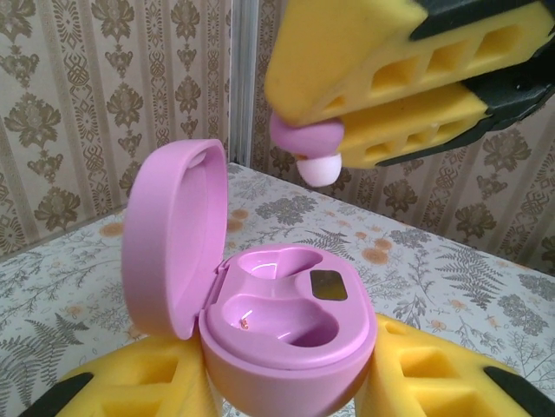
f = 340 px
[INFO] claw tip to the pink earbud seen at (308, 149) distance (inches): 2
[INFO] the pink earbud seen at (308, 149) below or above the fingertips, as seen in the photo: above
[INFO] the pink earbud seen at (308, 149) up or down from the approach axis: up
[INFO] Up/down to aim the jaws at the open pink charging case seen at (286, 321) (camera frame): up
